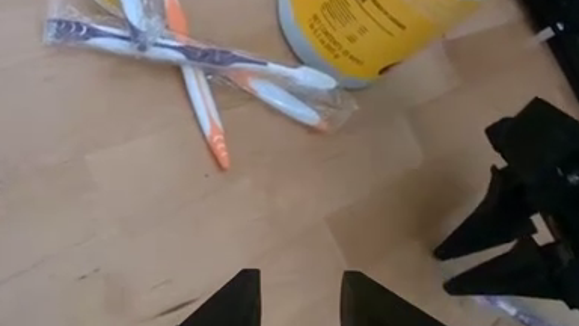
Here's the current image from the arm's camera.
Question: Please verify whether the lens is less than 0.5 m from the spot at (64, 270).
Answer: yes

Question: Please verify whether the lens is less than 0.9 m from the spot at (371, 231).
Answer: yes

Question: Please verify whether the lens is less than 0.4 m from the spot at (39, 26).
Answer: yes

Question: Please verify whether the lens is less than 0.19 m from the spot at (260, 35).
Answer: no

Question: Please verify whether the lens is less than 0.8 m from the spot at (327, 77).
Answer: yes

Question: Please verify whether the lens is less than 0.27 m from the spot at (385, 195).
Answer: no

